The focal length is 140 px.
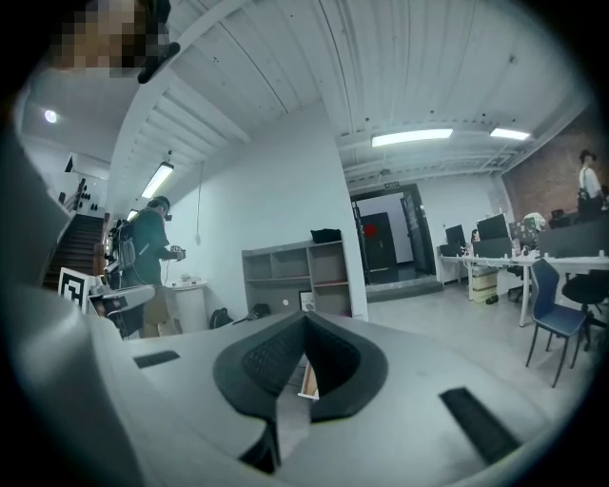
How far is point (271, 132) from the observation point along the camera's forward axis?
140.7cm

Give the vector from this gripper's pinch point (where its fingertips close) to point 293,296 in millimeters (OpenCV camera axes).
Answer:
(-98, 439, 1032)

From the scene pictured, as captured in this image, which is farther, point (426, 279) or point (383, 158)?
point (426, 279)

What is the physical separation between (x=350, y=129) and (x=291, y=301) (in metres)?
2.303

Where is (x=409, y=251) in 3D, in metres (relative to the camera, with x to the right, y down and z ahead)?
(2.997, 0.408, 3.596)

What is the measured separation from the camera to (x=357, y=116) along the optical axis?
148.1 cm

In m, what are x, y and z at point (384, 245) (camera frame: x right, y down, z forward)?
(2.325, 0.246, 3.897)

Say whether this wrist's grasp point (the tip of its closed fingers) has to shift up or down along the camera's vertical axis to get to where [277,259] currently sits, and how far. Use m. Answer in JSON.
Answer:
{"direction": "down", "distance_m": 0.127}

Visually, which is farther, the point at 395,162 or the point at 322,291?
the point at 395,162

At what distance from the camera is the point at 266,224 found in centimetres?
128.4

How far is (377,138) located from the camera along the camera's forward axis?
1387 millimetres

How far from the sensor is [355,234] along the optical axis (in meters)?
1.024

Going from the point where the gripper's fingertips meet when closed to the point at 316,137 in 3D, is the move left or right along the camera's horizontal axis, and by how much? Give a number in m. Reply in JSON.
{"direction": "right", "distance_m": 0.106}

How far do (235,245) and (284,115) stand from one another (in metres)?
1.616

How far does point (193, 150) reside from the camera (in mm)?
1591

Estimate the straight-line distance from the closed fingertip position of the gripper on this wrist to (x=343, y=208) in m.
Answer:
1.042

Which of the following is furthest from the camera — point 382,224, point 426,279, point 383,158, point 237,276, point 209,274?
point 382,224

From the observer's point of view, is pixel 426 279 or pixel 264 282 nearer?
pixel 264 282

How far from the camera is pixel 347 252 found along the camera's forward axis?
3.375 ft

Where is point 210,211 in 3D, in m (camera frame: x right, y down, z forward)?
(-1.220, -0.332, 1.614)

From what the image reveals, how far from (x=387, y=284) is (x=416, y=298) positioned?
2.409 feet

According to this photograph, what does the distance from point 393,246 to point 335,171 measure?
11.949ft

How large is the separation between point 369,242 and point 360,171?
7.313ft

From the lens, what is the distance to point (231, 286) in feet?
4.533

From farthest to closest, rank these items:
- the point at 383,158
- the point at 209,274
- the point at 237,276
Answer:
the point at 383,158, the point at 209,274, the point at 237,276

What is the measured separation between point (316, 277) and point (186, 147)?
2443 millimetres

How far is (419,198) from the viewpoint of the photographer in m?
2.973
